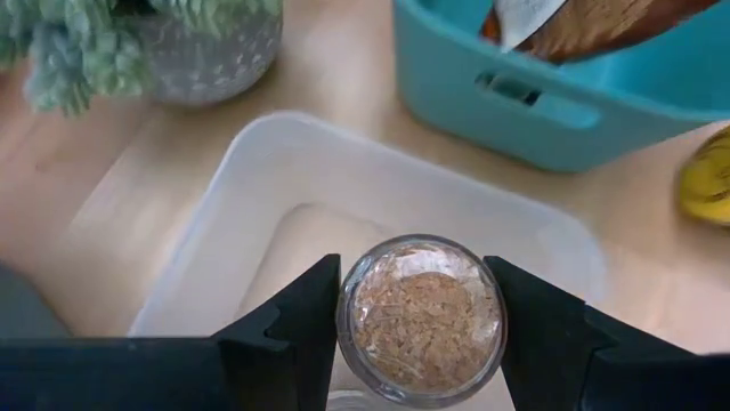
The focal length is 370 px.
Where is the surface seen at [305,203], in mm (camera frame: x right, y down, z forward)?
(-32, -3, 187)

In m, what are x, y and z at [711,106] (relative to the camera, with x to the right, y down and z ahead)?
(0.137, -0.041, 0.147)

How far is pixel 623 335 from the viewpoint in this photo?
0.062 m

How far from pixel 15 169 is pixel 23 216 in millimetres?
26

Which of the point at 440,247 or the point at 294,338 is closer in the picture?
the point at 294,338

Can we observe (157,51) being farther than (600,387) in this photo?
Yes

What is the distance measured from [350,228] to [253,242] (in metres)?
0.047

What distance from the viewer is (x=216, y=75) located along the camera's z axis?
0.164 meters

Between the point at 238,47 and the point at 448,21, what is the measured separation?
131 millimetres

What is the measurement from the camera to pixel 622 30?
0.353ft

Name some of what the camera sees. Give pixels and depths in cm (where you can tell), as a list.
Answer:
- round wall (356, 325): 7.5 cm
- clear tray (285, 171)

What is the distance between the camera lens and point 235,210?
0.454 feet

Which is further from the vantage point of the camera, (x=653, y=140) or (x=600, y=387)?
(x=653, y=140)

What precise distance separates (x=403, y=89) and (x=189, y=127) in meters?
0.114

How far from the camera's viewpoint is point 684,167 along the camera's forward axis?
0.202m

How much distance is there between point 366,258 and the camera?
82mm

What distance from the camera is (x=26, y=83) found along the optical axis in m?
0.125

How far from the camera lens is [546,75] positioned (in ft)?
0.412
